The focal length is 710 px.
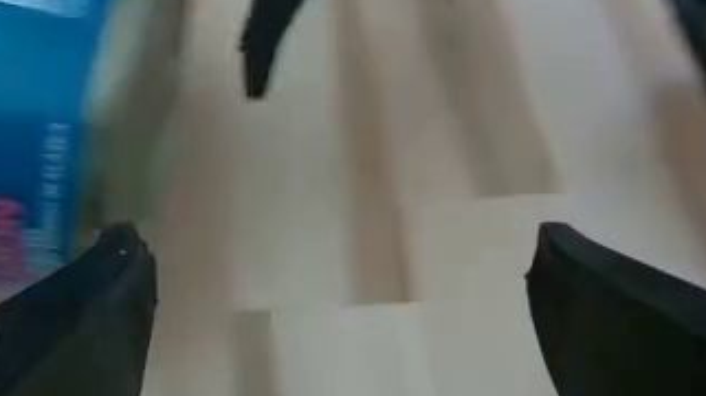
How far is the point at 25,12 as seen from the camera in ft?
0.330

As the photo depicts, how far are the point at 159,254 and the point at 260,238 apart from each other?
0.082 feet

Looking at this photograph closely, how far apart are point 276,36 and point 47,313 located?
7.1cm

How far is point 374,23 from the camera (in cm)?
21.3

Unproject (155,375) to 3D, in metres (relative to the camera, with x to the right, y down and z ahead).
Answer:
(-0.044, 0.039, 0.158)

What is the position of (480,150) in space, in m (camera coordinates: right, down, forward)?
(0.034, -0.013, 0.197)

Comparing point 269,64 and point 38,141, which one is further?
point 269,64

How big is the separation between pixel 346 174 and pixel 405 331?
0.043 m

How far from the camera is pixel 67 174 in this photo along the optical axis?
0.347 ft

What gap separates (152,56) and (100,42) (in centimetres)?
1.5

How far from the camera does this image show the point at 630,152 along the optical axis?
204 mm

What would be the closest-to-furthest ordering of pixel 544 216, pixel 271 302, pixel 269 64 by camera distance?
pixel 269 64, pixel 271 302, pixel 544 216

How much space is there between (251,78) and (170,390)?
7.2cm

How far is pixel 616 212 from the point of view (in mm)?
194

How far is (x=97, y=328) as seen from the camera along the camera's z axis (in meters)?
0.078

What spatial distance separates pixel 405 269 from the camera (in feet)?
0.585

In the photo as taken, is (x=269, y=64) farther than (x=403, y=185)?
No

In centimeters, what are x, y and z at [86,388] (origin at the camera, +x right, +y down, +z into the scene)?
(-2.9, 2.1, 7.7)

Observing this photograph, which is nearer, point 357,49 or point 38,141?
point 38,141

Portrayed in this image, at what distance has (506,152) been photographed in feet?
0.650

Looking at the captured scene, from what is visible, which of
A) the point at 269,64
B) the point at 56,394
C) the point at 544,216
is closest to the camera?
the point at 56,394

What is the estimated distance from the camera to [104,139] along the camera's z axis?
0.350 feet
